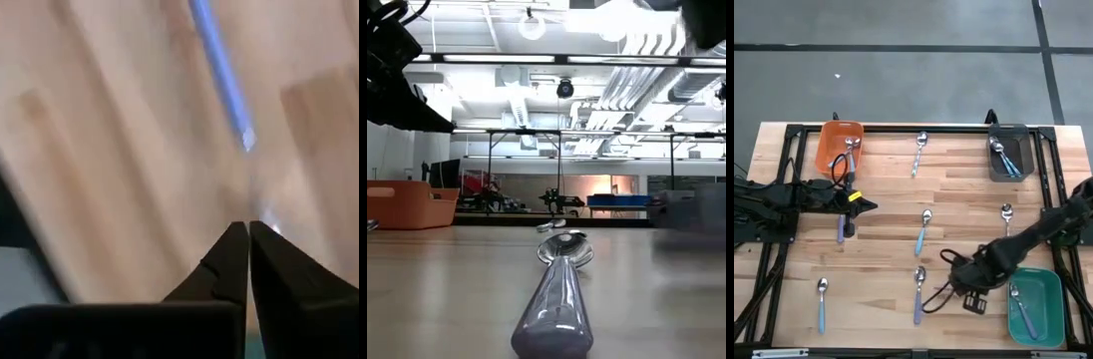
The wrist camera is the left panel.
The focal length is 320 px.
The range from the camera to the blue-purple handle located at (219, 69) is 16.2 cm.
How much farther the spot at pixel (2, 144) is than the spot at pixel (356, 106) from the camera: 7.2 cm.
The distance from the camera to the spot at pixel (153, 258) comes out to 21.3 cm.
Between the spot at pixel (101, 223) and the spot at pixel (100, 81), the one lying at greater depth is the spot at pixel (101, 223).
The spot at pixel (14, 187) is at a depth of 22.8 cm.
The depth of the spot at pixel (64, 286) is 24.5 cm.
Measured point to point, the spot at pixel (101, 223) and the blue-purple handle located at (219, 69) are 12.3 cm apart.
A straight line from the spot at pixel (100, 81) to the spot at pixel (2, 144) would be 8.3 cm long.
